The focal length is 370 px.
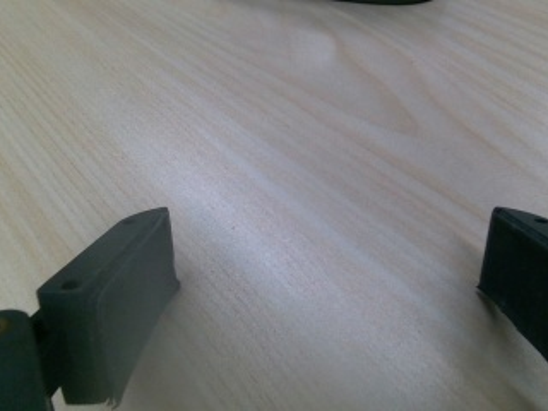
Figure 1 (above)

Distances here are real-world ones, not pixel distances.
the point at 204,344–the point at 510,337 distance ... 7.6 cm
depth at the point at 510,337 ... 8.8 cm
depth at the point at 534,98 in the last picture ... 12.7 cm
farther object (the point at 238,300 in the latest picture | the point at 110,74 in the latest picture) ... The point at 110,74 in the latest picture
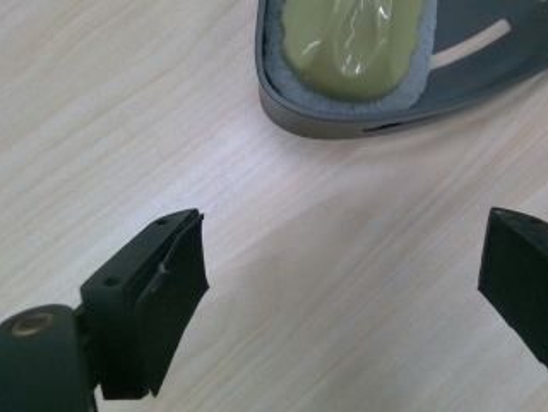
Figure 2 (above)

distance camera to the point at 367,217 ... 19.1 cm
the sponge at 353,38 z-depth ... 15.2 cm
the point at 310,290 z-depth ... 19.1 cm
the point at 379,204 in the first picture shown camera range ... 11.0 cm
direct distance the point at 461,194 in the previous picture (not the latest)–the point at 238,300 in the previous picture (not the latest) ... 7.3 cm
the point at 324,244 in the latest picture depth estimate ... 19.1 cm
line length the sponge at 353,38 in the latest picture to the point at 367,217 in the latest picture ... 8.7 cm
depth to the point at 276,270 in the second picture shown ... 19.2 cm
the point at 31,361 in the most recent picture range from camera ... 5.8 cm
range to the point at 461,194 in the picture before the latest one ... 11.0 cm
